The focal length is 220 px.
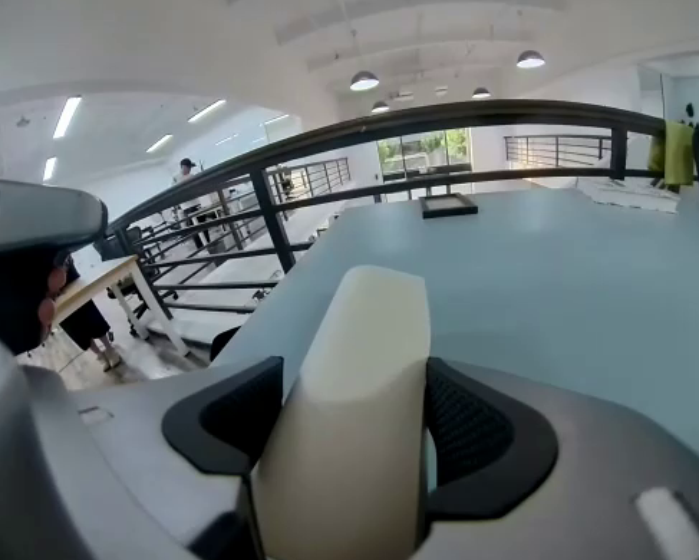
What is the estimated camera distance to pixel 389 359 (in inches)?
3.66

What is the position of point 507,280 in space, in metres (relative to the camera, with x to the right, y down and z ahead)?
(0.164, 0.005, 0.194)

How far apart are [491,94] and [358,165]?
4.230m

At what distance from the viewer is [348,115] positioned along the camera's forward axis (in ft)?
15.736

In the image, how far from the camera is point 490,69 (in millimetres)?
3190

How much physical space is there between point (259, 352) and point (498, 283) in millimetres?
241

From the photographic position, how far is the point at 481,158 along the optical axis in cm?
476.6

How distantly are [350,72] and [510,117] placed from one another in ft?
18.021

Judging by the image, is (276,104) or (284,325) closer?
(284,325)

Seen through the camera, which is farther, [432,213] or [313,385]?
[432,213]

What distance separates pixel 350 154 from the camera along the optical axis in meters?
5.530

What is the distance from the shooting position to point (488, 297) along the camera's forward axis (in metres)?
0.183

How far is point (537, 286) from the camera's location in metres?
0.174

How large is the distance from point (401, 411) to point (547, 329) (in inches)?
5.72

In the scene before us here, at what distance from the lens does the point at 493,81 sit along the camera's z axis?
11.106 ft

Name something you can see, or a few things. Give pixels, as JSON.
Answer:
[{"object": "case", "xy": [365, 326]}, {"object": "table", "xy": [586, 283]}]

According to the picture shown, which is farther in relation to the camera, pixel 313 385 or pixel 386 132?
pixel 386 132

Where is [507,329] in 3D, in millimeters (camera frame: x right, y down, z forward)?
(124, 43, 148)
